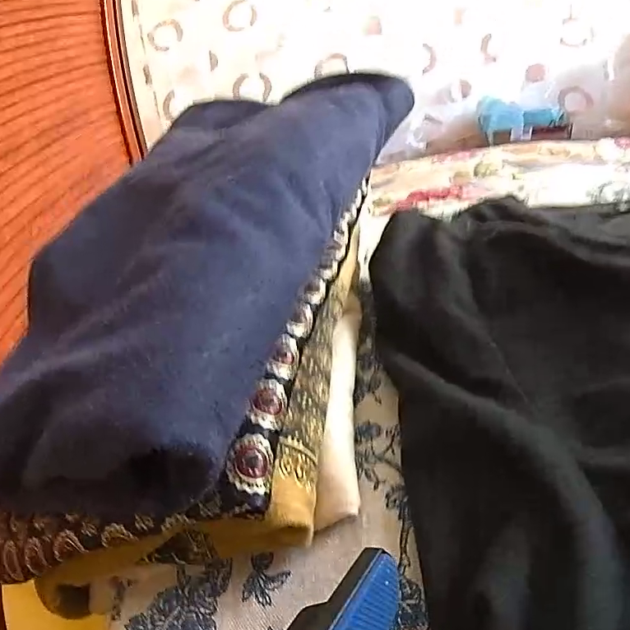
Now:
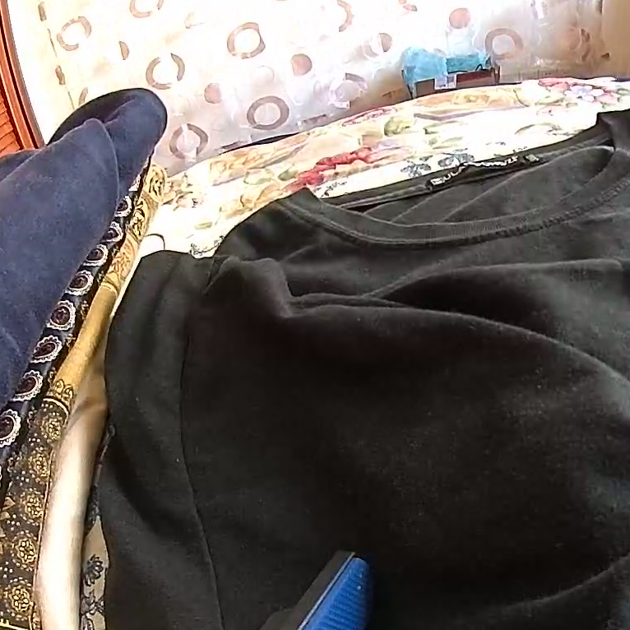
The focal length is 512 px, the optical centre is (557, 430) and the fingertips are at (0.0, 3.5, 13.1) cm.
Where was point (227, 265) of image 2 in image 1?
[502, 226]
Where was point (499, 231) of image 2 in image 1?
out of view
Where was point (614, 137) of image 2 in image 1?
out of view
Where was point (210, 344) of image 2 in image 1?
[500, 276]
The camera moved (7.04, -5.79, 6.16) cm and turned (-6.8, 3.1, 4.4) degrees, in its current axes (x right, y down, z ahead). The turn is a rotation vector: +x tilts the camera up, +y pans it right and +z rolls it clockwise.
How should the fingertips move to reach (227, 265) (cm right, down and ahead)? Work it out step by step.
Same point in image 1: (502, 226)
Lens distortion: too large to triangulate
Estimated depth ≈ 14.3 cm
Right of the camera ≈ -11.4 cm
Down from the camera ≈ -5.7 cm
Offset = (right, down, depth) - fingertips = (-11.4, -5.7, 14.3) - (0.0, 3.5, 13.1) = (-11.4, -9.2, 1.2) cm
Between the fingers? no
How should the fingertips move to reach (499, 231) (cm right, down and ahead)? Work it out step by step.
Same point in image 1: out of view, so can't triangulate
Estimated depth ≈ 18.2 cm
Right of the camera ≈ -2.2 cm
Down from the camera ≈ -7.5 cm
Offset = (right, down, depth) - fingertips = (-2.2, -7.5, 18.2) - (0.0, 3.5, 13.1) = (-2.2, -11.0, 5.1) cm
Between the fingers? no
